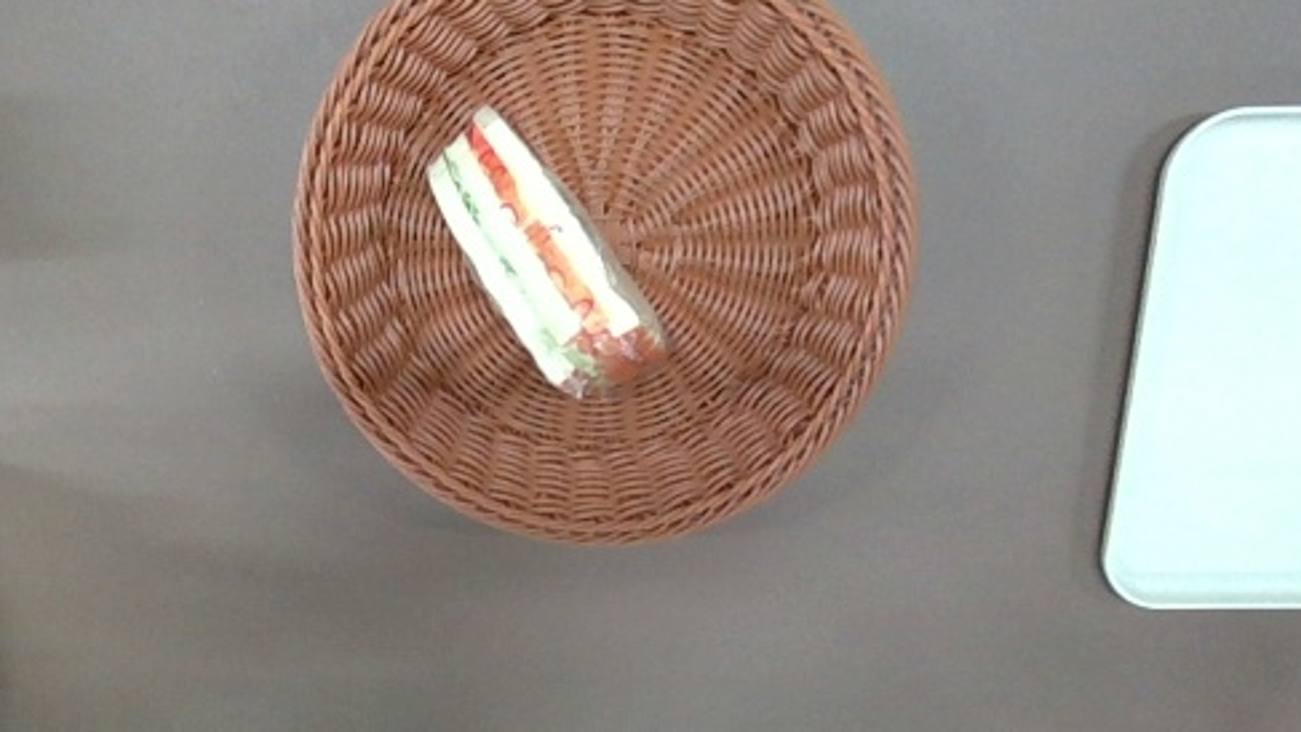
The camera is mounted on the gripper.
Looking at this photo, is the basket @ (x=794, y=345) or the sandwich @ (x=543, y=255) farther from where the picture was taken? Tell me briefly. the basket
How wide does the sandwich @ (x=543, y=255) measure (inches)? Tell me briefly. Close to 2.1 inches.
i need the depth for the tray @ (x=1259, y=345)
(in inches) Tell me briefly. Around 21.1 inches.
